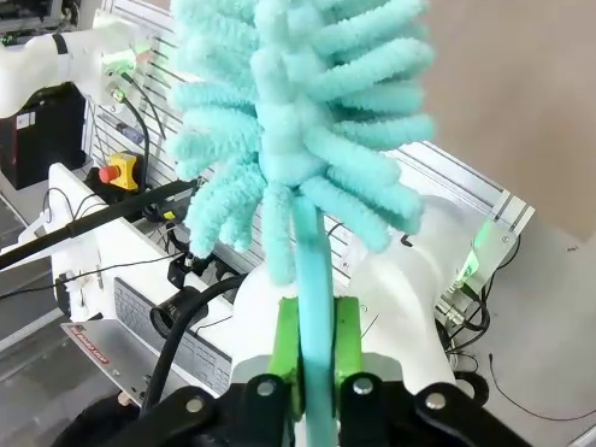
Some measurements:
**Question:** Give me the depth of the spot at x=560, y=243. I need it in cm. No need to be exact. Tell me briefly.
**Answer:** About 125 cm from the camera.

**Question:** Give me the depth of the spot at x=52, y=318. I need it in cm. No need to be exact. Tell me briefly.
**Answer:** About 280 cm from the camera.

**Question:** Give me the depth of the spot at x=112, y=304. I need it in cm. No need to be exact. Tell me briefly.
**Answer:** About 113 cm from the camera.

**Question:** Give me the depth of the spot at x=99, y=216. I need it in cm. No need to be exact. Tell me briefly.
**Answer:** About 61 cm from the camera.

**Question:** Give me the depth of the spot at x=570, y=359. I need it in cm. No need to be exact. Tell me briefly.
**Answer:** About 134 cm from the camera.

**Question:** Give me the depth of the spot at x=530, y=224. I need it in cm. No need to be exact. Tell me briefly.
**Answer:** About 129 cm from the camera.

